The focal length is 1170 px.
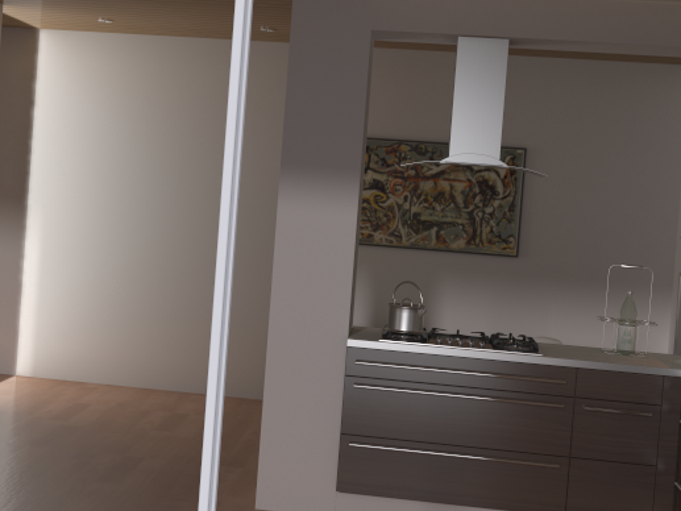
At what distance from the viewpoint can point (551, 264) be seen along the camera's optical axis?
28.4 ft

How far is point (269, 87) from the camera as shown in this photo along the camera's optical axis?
344 inches

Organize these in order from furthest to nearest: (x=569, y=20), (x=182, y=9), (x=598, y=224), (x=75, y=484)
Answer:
(x=598, y=224), (x=182, y=9), (x=75, y=484), (x=569, y=20)

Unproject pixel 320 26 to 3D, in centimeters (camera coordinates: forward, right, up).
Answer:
(577, -10, 113)

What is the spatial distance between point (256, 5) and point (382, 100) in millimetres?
1929

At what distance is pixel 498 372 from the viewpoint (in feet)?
18.8

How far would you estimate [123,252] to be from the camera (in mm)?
8876

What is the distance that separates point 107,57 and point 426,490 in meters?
4.59

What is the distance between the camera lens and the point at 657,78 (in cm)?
856

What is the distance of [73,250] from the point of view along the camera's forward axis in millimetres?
8905

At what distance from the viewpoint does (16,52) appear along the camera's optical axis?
8.85m

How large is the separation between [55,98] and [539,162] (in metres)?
3.68

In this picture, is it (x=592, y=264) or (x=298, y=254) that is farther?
(x=592, y=264)

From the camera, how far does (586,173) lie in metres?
8.63

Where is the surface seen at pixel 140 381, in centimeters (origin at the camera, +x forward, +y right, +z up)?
(892, -154, -97)

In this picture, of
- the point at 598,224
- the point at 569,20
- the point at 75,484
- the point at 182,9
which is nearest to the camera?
the point at 569,20

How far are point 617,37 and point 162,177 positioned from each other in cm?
416

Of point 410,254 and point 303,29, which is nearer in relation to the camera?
point 303,29

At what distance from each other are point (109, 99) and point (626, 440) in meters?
4.87

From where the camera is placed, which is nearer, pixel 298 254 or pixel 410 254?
pixel 298 254

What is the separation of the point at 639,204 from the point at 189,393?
3604mm

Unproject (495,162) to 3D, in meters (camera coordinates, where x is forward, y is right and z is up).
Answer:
(5.81, 0.76, 0.46)

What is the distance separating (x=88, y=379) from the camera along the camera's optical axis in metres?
8.94
